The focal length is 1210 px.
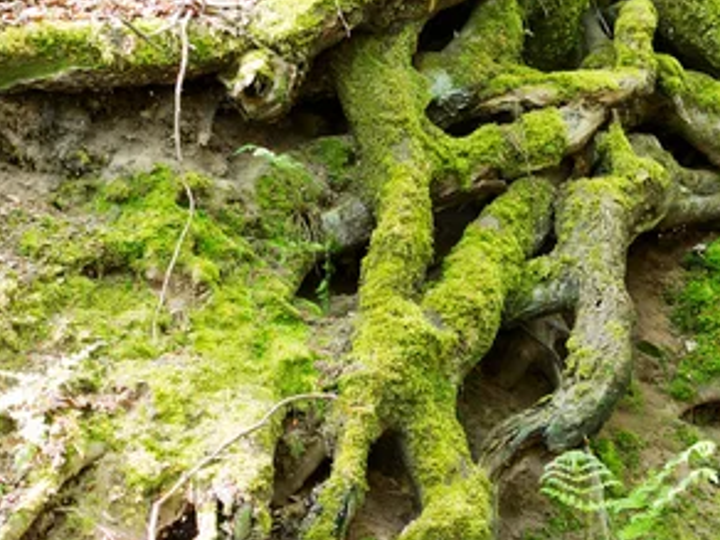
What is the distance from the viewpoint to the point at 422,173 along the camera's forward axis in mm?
5368

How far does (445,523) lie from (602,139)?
2.52 meters

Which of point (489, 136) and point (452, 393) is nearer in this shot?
point (452, 393)

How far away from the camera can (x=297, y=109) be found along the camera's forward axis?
5.91 metres

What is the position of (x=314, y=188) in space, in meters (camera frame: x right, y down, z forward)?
(-0.20, -0.37, 5.50)

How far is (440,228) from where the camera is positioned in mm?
5772

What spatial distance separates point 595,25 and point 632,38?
1.36 ft

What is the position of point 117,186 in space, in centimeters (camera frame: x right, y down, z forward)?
(-104, -36, 530)

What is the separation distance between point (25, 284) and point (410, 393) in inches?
61.9

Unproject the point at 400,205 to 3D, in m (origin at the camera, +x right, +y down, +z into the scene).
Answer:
(0.18, -0.28, 5.22)

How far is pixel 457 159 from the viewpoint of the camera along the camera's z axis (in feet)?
18.3

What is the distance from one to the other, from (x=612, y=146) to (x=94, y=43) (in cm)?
253

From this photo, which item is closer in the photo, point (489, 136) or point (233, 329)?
point (233, 329)

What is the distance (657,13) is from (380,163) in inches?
95.9

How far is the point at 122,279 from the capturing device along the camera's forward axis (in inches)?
197

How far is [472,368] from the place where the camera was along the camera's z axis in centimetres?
508

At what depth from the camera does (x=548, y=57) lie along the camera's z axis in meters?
6.72

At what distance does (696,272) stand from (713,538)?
168 cm

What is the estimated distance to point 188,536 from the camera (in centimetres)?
405

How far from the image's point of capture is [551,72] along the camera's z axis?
630 centimetres
